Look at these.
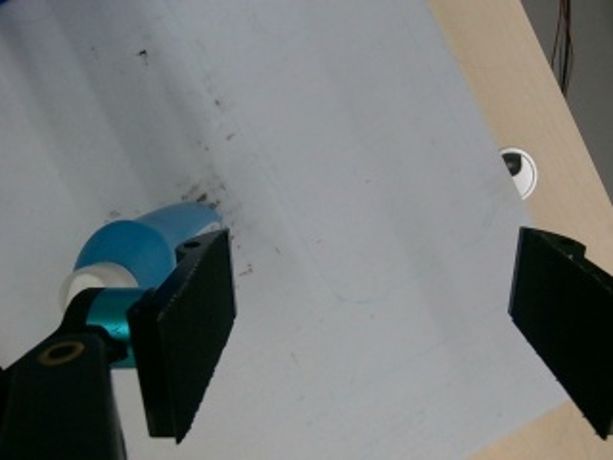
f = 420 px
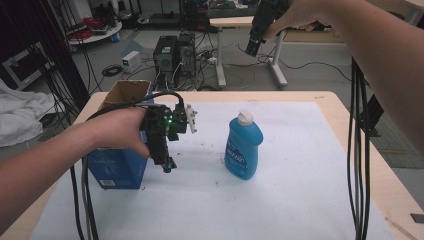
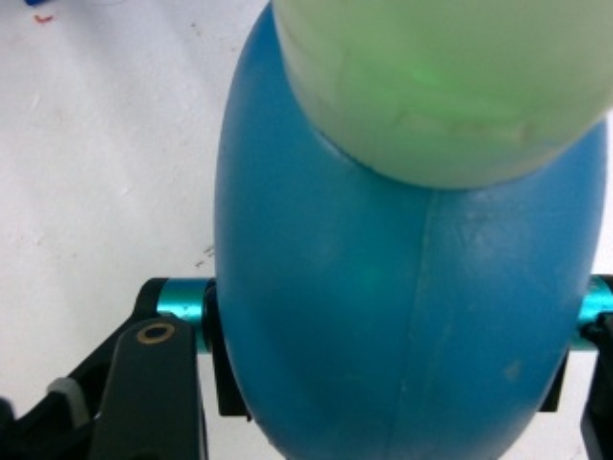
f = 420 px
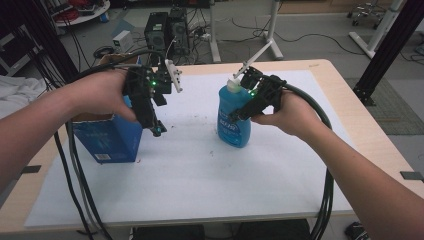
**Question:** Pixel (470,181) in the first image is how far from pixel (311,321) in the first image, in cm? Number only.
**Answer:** 20.2

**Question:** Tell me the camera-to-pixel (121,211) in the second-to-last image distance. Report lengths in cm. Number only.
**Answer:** 22.7

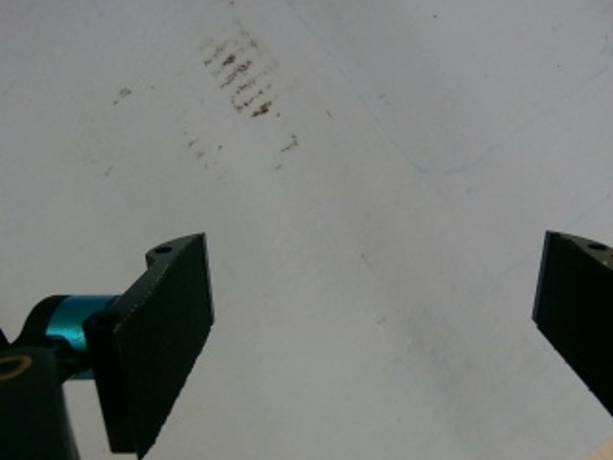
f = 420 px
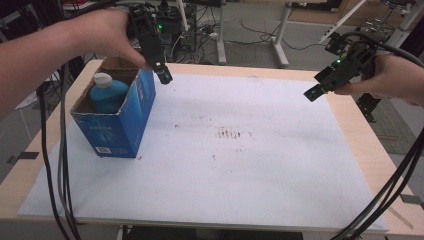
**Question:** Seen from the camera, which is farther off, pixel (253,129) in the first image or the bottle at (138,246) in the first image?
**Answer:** pixel (253,129) in the first image

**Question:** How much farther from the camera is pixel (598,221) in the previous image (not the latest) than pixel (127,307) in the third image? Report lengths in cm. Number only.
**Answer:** 5.8

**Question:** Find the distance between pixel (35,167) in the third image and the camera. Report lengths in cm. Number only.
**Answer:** 23.6

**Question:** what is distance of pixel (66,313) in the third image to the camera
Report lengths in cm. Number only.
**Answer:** 21.2

